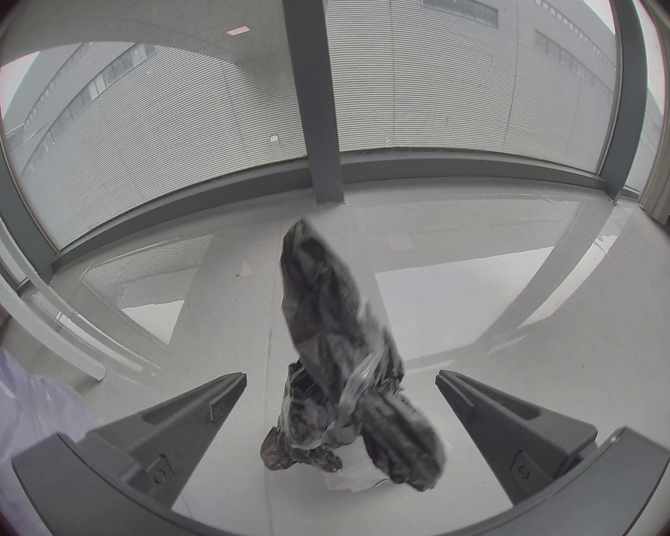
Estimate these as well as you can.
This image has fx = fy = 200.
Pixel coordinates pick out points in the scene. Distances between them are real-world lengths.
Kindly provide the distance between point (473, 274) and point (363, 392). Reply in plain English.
Straight line: 0.287 metres.
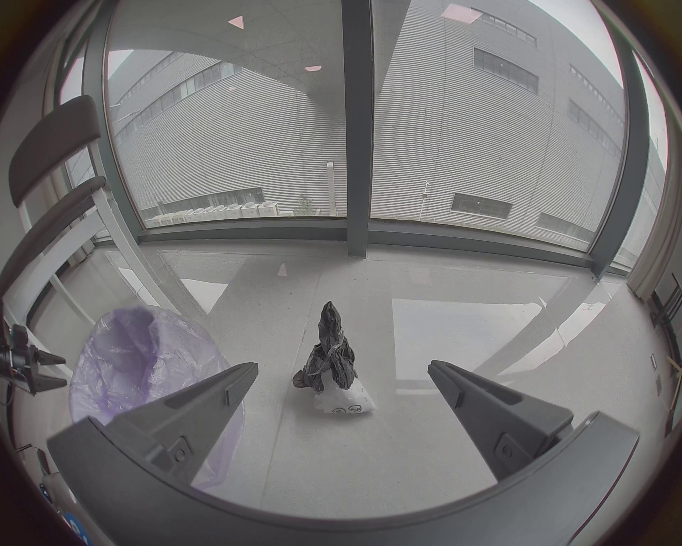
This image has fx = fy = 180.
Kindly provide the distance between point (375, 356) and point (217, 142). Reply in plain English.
Straight line: 0.902 metres.
